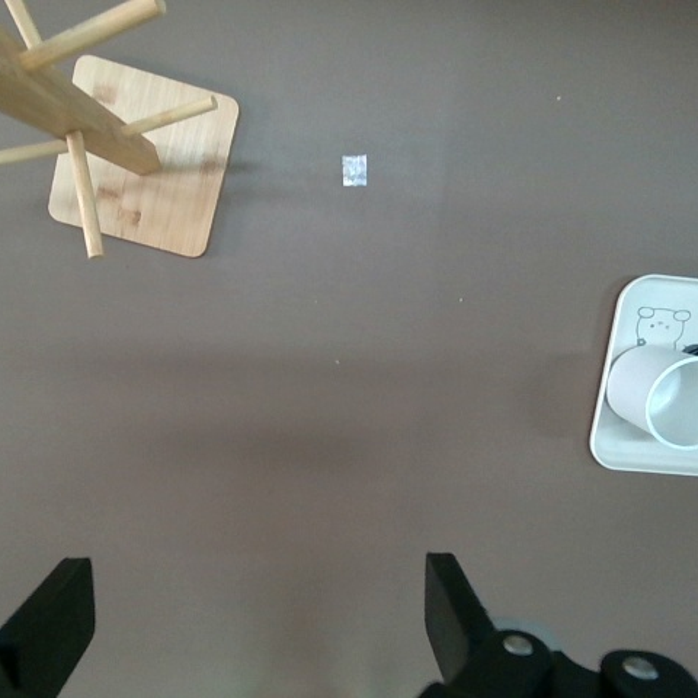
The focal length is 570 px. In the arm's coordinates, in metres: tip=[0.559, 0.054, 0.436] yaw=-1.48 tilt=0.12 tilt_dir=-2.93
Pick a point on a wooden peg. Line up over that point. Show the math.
Wooden peg: at (76, 138)
Spot straight below the gripper: (282, 329)
Offset right in the picture ≈ -0.121 m
Offset up in the picture ≈ 0.158 m
Picture right, in the arm's axes = (cos(yaw), sin(yaw)) = (cos(-1.48), sin(-1.48)) = (0.091, -0.996)
Picture up, in the arm's axes = (-sin(yaw), cos(yaw)) = (0.996, 0.091)
Move = offset right × picture right + offset up × picture up = -0.121 × (0.091, -0.996) + 0.158 × (0.996, 0.091) = (0.146, 0.135) m
New position = tip + move = (0.559, 0.054) + (0.146, 0.135) = (0.705, 0.189) m
Length of the move = √(0.146² + 0.135²) = 0.199 m
Lined up before the move (within 0.02 m)? 0.199 ≥ 0.02, so no
